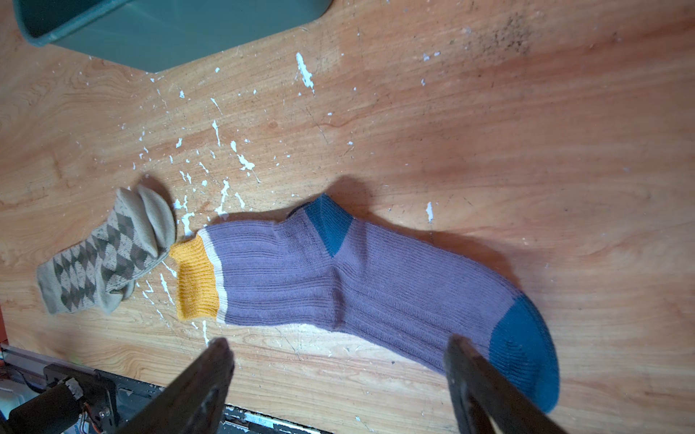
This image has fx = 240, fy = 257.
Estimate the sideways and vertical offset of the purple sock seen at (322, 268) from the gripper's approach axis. 1.2 cm left; 4.0 cm down.
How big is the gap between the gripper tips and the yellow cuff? 21.2 cm.
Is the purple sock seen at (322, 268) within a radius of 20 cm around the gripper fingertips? Yes.
